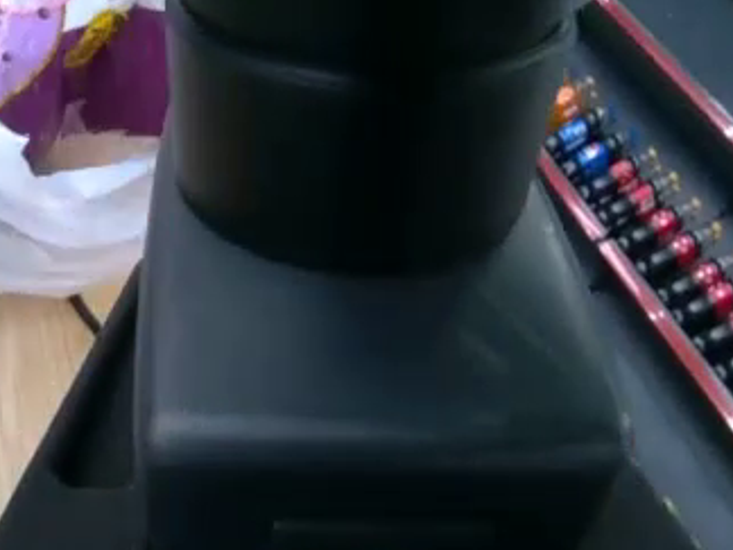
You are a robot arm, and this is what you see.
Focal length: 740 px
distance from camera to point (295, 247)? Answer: 0.065 m
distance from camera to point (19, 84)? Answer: 0.265 m
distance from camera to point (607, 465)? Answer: 0.060 m
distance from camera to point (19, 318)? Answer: 0.303 m
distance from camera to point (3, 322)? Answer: 0.293 m
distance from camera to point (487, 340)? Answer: 0.064 m
